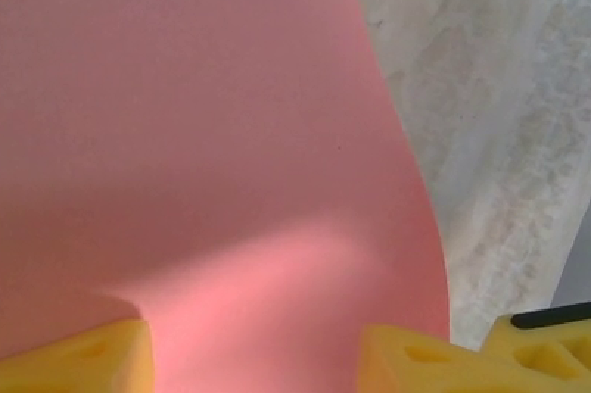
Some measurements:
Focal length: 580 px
In the wrist camera view, aligning the jaws with the pink paper at (89,100) takes a move of 2.1 cm to the left and 4.5 cm up.
